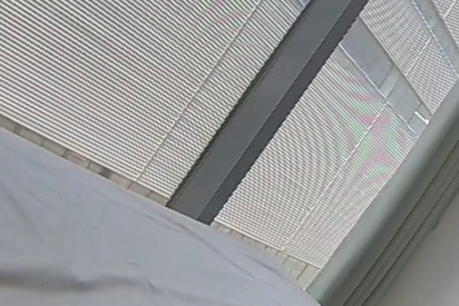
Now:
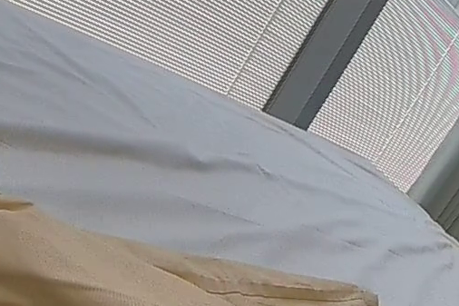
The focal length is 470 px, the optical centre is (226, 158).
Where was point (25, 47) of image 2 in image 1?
out of view
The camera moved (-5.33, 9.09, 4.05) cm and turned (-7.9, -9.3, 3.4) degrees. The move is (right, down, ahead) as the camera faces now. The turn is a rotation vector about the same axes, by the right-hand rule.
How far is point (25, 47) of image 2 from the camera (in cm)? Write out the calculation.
Same point in image 1: out of view, so can't triangulate
Depth by eye ≈ 69.2 cm
